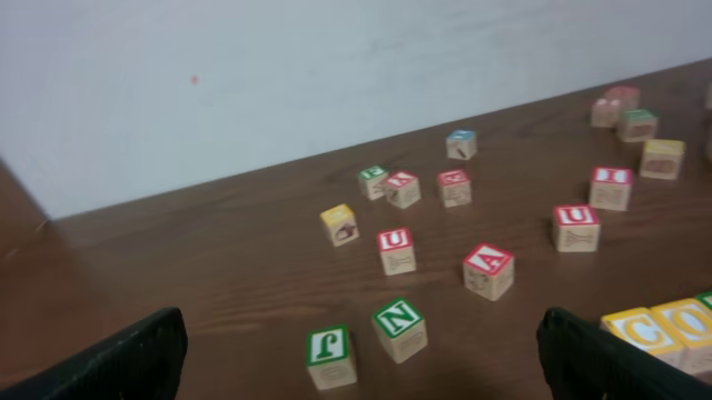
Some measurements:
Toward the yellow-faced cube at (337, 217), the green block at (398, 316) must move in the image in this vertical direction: up.
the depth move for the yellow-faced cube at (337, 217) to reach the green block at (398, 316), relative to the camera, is closer
